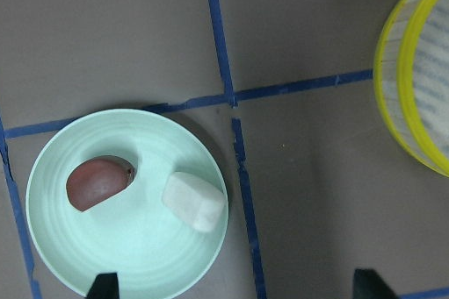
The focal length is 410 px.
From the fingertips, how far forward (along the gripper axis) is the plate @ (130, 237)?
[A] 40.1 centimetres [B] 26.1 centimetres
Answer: [B] 26.1 centimetres
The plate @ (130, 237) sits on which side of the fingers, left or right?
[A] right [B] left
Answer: [B] left
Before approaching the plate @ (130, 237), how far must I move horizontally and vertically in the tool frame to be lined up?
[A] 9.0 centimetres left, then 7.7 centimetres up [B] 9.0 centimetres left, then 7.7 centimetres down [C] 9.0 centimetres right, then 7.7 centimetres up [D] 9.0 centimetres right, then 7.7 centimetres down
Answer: [B] 9.0 centimetres left, then 7.7 centimetres down
